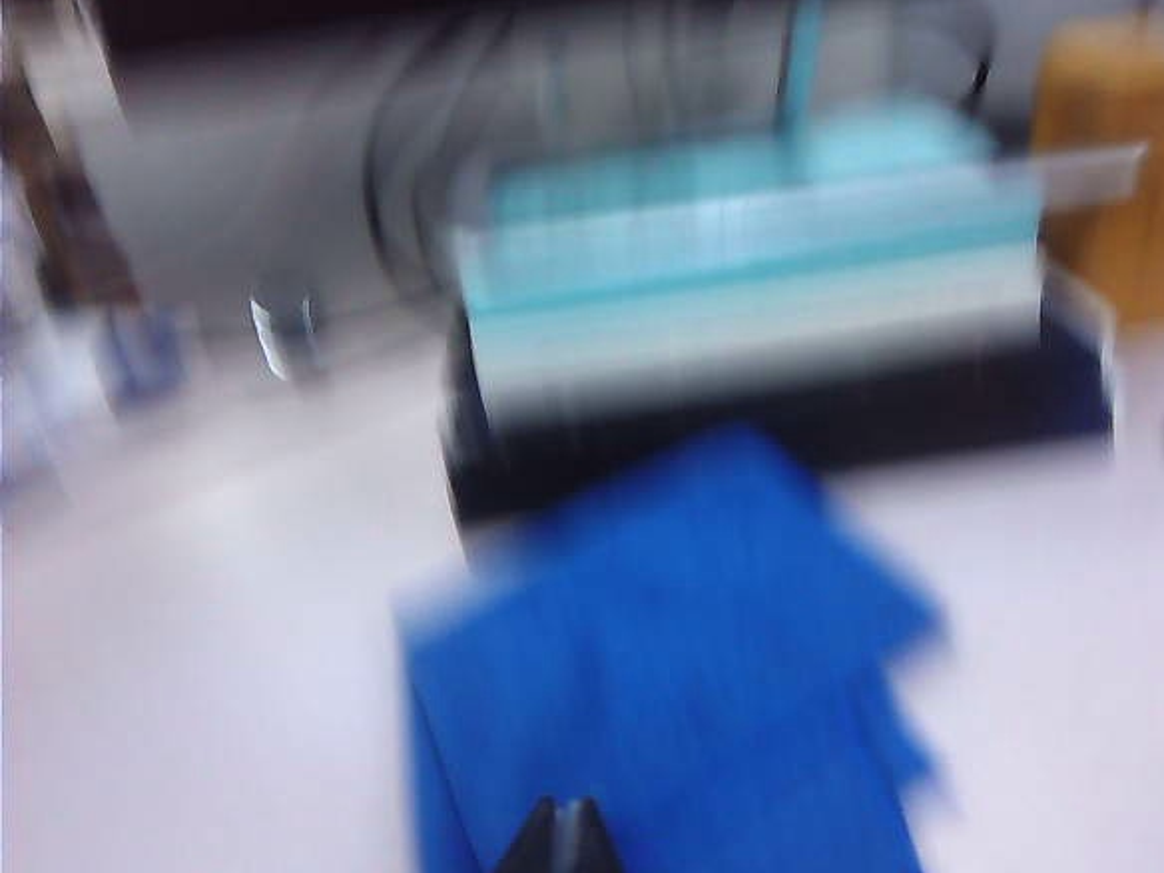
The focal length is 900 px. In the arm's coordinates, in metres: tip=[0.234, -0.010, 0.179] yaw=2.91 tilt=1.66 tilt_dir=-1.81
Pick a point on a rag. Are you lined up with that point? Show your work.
Rag: pixel (670, 678)
Spot straight below the gripper: below the picture
Gap right in the picture ~ -0.009 m
Gap up in the picture ~ 0.179 m
Picture right, in the arm's axes = (cos(yaw), sin(yaw)) = (cos(2.91), sin(2.91)) = (-0.973, 0.230)
Picture up, in the arm's axes = (-sin(yaw), cos(yaw)) = (-0.230, -0.973)
Move = gap right * picture right + gap up * picture up = -0.009 * (-0.973, 0.230) + 0.179 * (-0.230, -0.973) = (-0.032, -0.176) m
Goal = tip + move = (0.234, -0.010) + (-0.032, -0.176) = (0.202, -0.186) m
Distance to move = sqrt((-0.032)**2 + (-0.176)**2) = 0.179 m
Lined up (within 0.02 m)? 0.179 >= 0.02, so no
